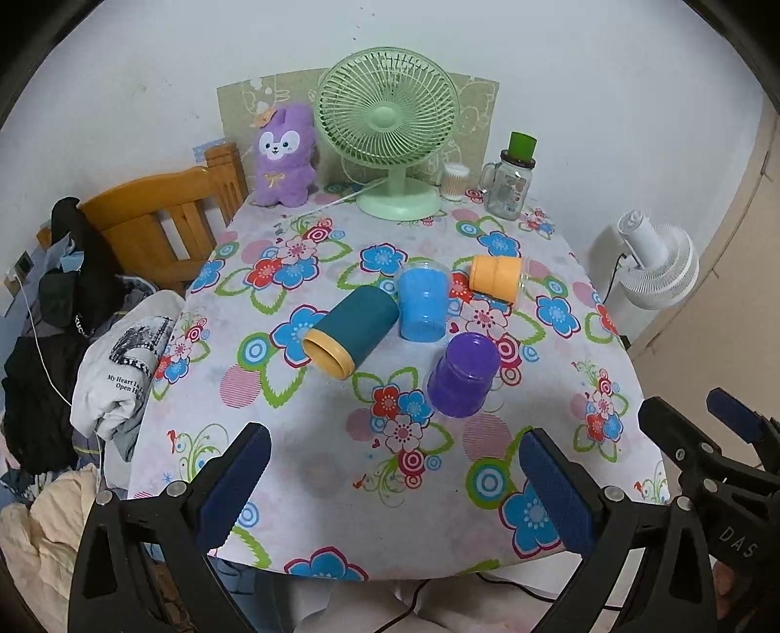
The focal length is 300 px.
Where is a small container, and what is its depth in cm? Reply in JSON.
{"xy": [456, 181], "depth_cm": 56.0}
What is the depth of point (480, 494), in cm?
26.5
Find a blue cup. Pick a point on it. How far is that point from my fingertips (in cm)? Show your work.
Where the fingertips would meet: pixel (391, 416), depth ≈ 13.1 cm
Blue cup: pixel (422, 305), depth ≈ 33.8 cm
Forward = object depth - fingertip depth = 33.8 - 13.1 = 20.7 cm
Right of the fingertips ≈ 3.4 cm
Down from the fingertips ≈ -7.3 cm
Total distance = sqrt(forward^2 + right^2 + down^2) = sqrt(20.7^2 + 3.4^2 + (-7.3)^2) = 22.2 cm
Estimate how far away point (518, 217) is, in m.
0.578
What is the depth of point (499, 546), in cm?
23.2
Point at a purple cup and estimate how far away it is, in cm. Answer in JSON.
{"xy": [463, 376], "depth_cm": 26.1}
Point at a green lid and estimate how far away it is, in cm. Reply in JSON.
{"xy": [522, 147], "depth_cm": 43.8}
